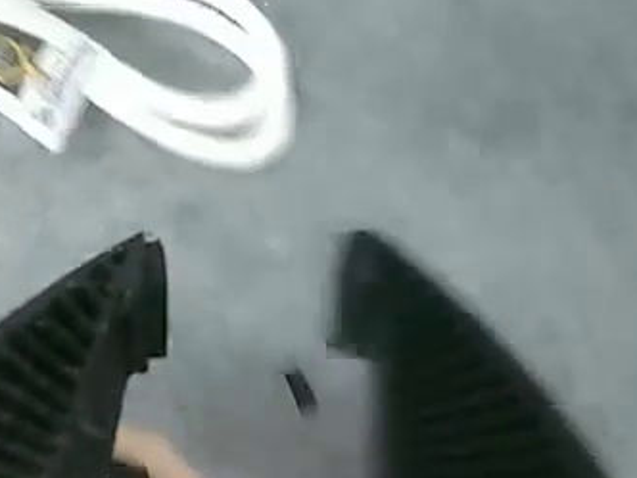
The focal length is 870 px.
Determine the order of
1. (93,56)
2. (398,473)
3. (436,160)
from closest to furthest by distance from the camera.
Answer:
(398,473) < (93,56) < (436,160)

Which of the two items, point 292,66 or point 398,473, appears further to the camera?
point 292,66

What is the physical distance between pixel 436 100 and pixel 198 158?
0.058 metres

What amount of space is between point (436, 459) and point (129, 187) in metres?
0.132

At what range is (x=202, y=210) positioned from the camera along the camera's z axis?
0.696ft

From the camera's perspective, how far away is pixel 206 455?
23.8 cm

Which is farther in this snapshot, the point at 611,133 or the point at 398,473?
the point at 611,133

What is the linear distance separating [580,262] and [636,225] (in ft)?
0.053

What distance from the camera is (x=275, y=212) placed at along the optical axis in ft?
0.705

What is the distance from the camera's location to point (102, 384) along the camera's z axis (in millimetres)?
107

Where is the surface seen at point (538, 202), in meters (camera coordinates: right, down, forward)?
(0.054, -0.009, 0.222)

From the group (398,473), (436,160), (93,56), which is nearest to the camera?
(398,473)

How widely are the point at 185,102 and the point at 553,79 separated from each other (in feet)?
0.287

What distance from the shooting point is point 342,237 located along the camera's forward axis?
0.220 m

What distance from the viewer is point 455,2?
201 millimetres

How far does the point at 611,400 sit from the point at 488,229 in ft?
0.199

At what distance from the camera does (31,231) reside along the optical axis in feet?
0.681

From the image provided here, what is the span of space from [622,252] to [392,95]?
0.073m

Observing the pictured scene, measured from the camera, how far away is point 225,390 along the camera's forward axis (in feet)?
0.760

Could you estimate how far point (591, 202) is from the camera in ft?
0.735

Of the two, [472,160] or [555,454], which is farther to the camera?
[472,160]

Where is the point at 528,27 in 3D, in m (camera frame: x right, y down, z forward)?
(0.049, -0.049, 0.205)

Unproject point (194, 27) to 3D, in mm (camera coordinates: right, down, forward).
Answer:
(-28, -47, 191)
